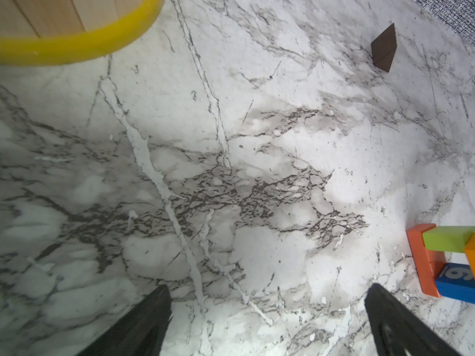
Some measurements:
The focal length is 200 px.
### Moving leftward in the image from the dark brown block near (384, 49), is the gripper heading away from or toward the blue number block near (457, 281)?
away from

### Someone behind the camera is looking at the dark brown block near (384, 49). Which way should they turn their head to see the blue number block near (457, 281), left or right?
right

